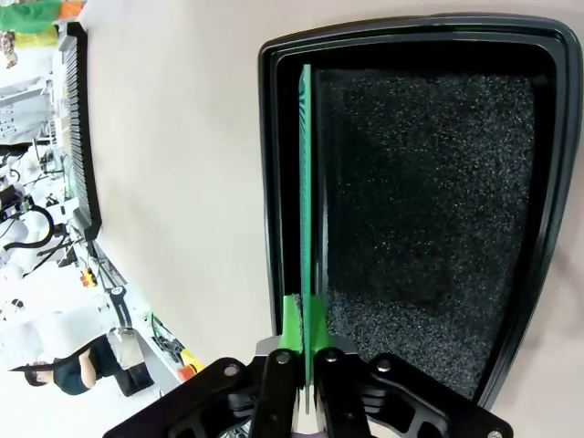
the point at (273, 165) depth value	0.164 m.
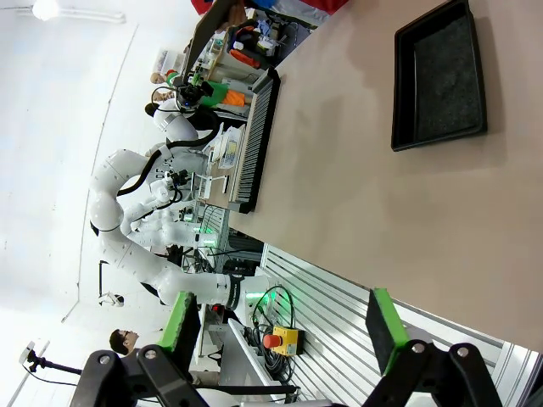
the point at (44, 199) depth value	4.390 m.
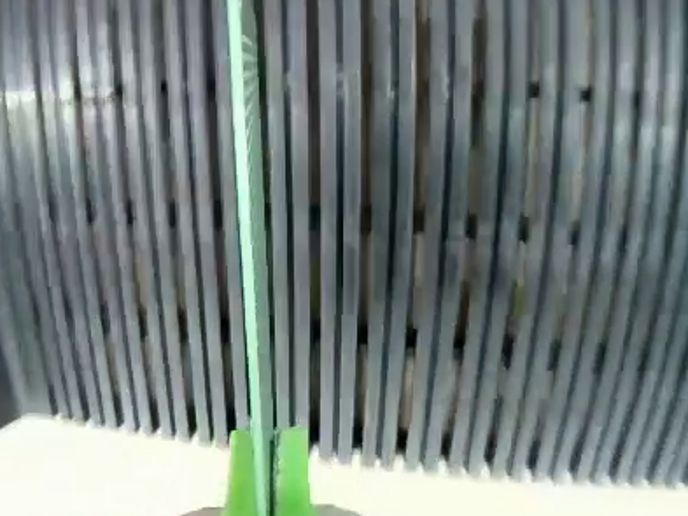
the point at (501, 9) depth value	0.165 m.
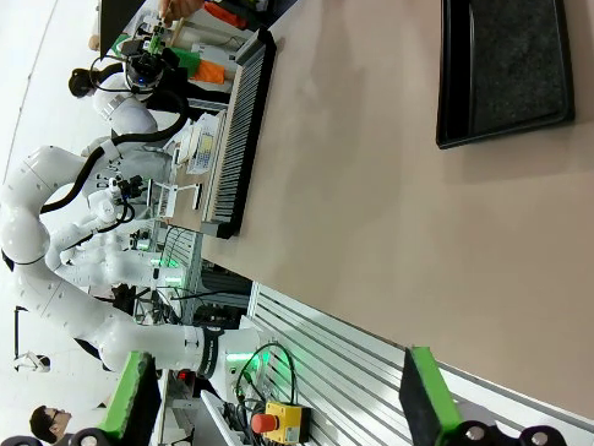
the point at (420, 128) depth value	0.445 m.
